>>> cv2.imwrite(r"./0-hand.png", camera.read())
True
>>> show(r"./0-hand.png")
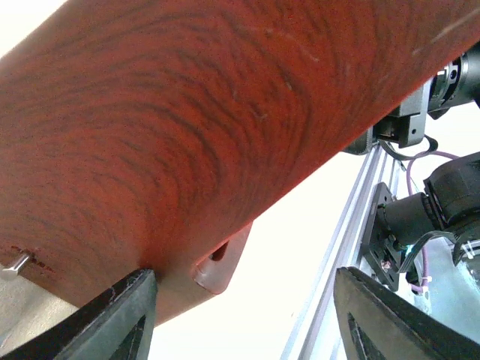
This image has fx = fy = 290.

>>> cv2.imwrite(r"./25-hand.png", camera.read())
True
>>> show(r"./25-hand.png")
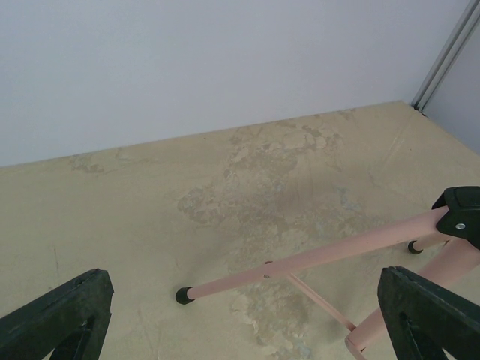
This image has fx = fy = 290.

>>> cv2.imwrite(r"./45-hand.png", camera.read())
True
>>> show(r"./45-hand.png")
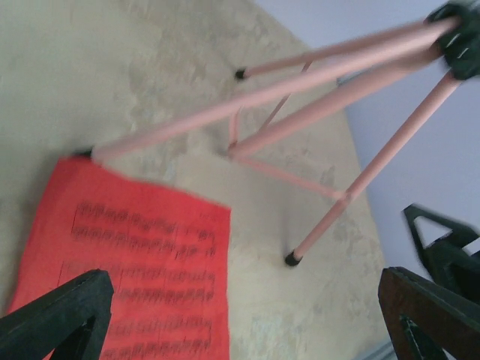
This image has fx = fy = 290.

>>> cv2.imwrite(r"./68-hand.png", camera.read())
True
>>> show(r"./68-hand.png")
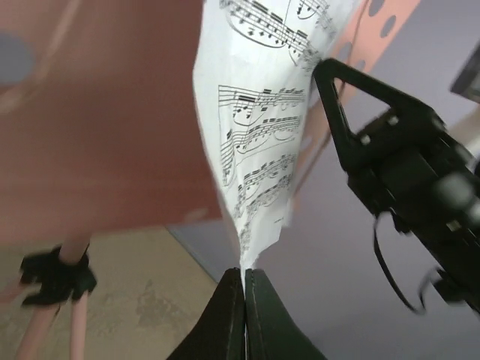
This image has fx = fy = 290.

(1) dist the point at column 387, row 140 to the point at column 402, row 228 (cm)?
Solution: 7.7
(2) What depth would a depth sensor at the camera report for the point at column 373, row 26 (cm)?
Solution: 25.5
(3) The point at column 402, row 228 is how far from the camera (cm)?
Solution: 22.4
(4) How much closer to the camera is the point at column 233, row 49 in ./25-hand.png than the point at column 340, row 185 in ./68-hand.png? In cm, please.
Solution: 16.9
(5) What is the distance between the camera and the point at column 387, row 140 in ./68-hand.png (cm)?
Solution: 19.1
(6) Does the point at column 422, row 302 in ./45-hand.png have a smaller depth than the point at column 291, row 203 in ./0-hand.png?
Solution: yes
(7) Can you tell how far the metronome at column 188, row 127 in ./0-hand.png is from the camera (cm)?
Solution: 6.6
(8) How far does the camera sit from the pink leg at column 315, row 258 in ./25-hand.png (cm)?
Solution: 21.8
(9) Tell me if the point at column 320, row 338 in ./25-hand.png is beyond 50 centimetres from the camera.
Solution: no
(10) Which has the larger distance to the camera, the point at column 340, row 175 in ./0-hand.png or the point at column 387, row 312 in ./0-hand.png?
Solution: point at column 340, row 175 in ./0-hand.png
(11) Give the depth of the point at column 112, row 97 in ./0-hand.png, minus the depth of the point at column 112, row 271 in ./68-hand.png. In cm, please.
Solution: -56.4
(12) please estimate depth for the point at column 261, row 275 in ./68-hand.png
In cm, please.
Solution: 8.4
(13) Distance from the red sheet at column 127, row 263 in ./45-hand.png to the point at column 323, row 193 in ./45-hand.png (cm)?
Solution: 41.2
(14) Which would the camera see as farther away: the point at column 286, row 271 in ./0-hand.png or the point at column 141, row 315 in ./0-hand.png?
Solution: point at column 286, row 271 in ./0-hand.png
